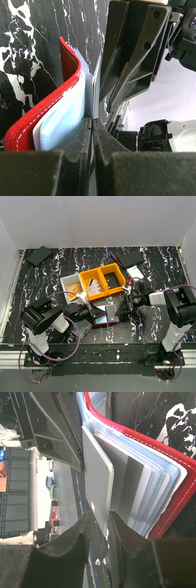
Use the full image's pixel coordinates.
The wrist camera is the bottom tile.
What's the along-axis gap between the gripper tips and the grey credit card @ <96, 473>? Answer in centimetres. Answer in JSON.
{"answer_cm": 2}

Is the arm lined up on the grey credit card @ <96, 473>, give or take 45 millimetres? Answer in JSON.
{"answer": true}

